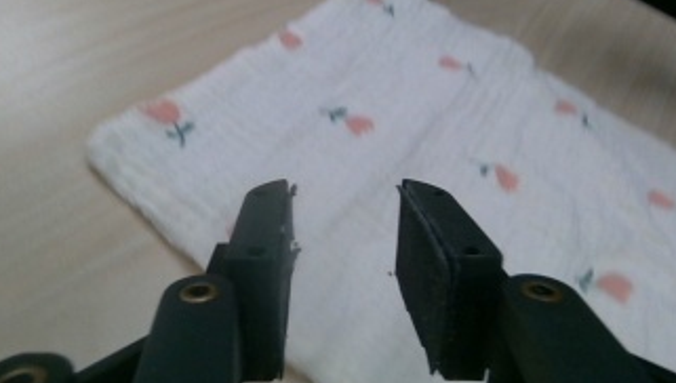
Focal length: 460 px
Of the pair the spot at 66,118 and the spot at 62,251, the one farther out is the spot at 66,118.
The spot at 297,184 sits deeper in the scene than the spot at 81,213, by 40 mm.
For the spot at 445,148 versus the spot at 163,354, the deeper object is the spot at 445,148.
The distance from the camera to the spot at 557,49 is 370 mm.
